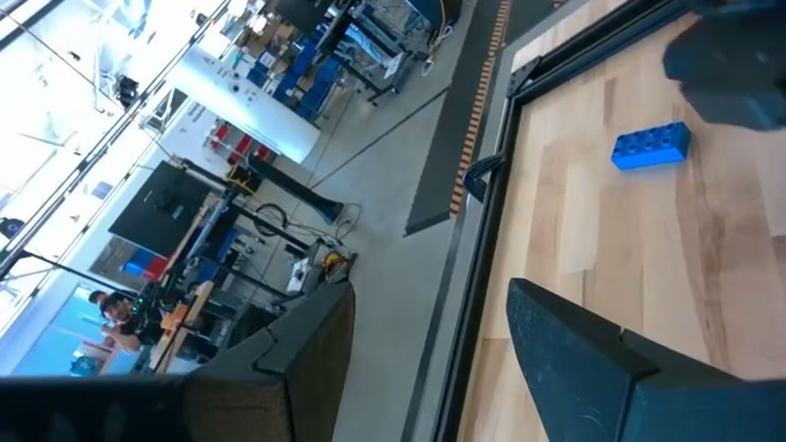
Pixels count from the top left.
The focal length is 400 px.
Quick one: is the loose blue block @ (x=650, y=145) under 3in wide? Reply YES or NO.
YES.
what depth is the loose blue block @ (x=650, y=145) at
Approximately 39cm.
